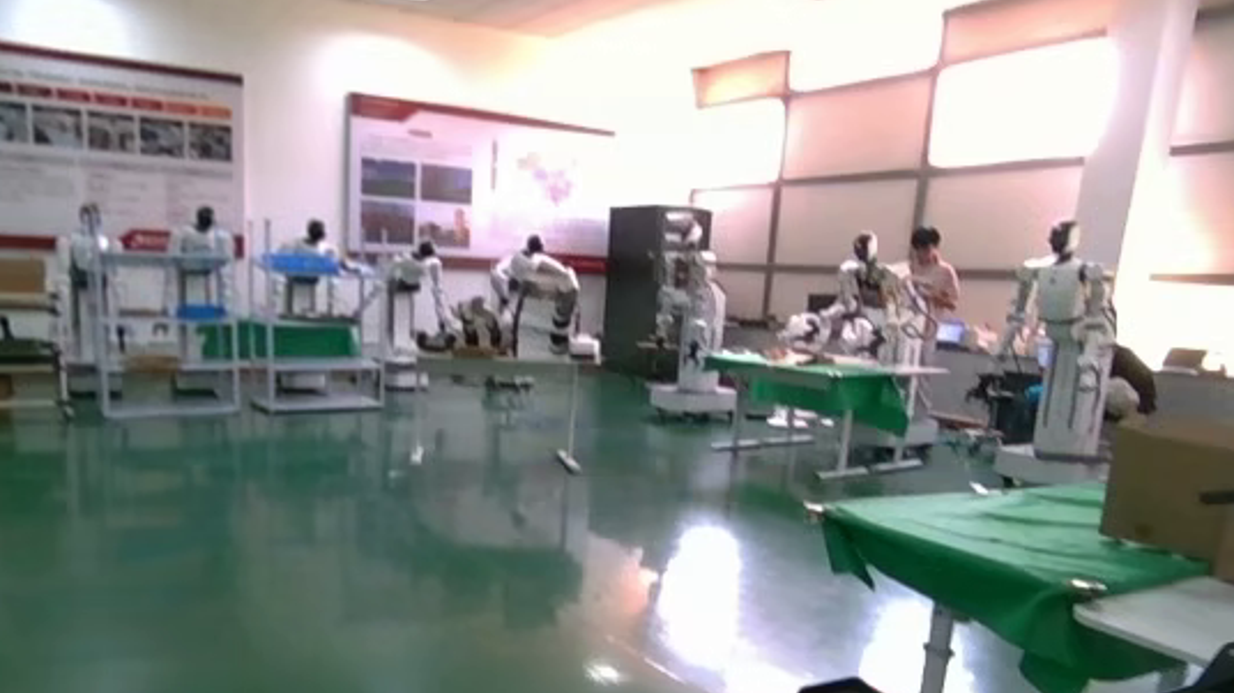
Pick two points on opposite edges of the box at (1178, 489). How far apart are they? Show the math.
True size ≈ 25.6 cm
Opposite edges: (1173, 550), (1185, 420)
Size in the image = sqrt((1185 - 1173)^2 + (550 - 420)^2) = 131 px
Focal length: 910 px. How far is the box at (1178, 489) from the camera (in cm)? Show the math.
Depth = focal length * true size / size in the image = 910 * 25.6 / 131 = 177.8 cm
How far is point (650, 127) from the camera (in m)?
8.795
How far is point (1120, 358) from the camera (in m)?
5.728
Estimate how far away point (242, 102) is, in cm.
720.3
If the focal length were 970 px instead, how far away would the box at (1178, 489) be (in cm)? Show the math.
Depth = focal length * true size / size in the image = 970 * 25.6 / 131 = 189.6 cm
